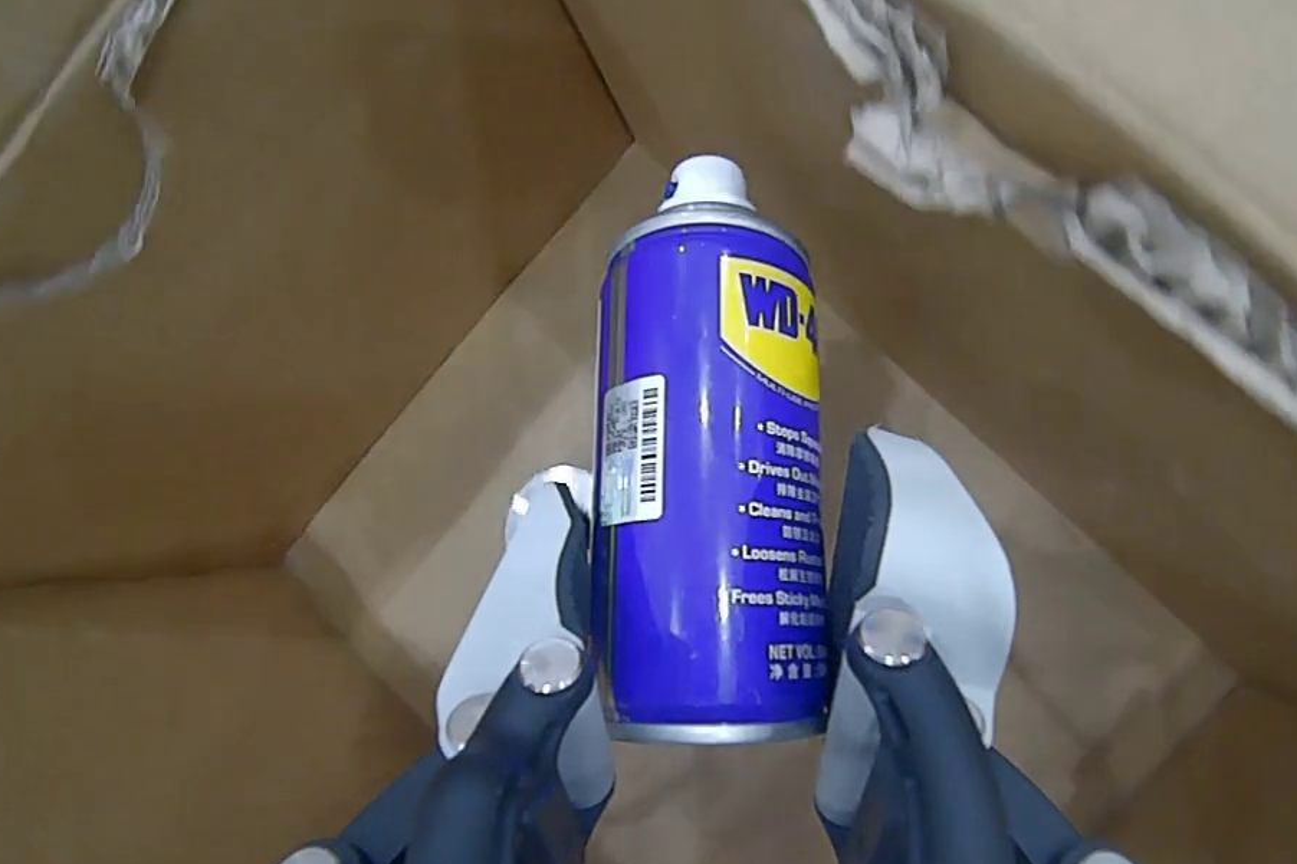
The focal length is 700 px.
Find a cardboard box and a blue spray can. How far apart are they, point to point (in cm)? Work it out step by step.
Cardboard box: pixel (1205, 101), depth: about 8.5 cm
Blue spray can: pixel (708, 554), depth: about 10.1 cm
Gap across the image: about 8.7 cm
Depth gap = 10.1 - 8.5 = 1.6 cm
Straight-line distance = sqrt(gap across the image^2 + depth gap^2) = sqrt(8.7^2 + 1.6^2) = 8.8 cm
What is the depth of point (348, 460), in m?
0.262
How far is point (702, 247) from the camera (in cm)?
11.3
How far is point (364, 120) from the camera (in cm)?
16.7
